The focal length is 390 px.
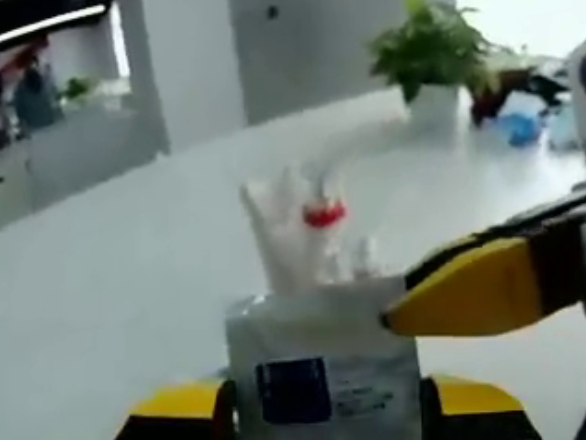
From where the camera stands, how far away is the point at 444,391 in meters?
0.092

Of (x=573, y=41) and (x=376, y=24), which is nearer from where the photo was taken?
(x=573, y=41)

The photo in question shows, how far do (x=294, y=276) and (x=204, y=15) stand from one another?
2742 millimetres

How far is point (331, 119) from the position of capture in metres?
1.247

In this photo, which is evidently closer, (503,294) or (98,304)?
(503,294)

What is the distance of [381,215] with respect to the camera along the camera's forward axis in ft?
2.052

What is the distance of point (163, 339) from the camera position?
0.436 metres

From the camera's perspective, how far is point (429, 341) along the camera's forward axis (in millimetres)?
370

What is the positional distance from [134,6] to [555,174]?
2.739m

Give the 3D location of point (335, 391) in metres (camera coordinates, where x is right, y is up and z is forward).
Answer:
(0.014, -0.057, 0.122)

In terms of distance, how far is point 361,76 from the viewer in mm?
2767

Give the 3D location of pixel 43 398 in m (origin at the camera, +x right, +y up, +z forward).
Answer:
(-0.295, -0.208, 0.356)

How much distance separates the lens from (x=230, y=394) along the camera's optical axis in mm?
116

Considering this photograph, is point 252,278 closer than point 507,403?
No

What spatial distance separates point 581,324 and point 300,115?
1187mm

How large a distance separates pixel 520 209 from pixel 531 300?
545 millimetres

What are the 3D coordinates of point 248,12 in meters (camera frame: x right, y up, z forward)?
(-0.423, 1.880, 3.192)

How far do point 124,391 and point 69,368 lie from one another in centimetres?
10.0

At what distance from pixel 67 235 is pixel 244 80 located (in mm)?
3165

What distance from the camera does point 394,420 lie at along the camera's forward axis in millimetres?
115

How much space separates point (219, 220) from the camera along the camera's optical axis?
69.7cm

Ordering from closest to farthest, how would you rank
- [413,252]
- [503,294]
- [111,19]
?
[503,294] < [413,252] < [111,19]

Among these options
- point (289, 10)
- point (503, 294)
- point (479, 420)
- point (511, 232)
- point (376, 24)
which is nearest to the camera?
point (479, 420)
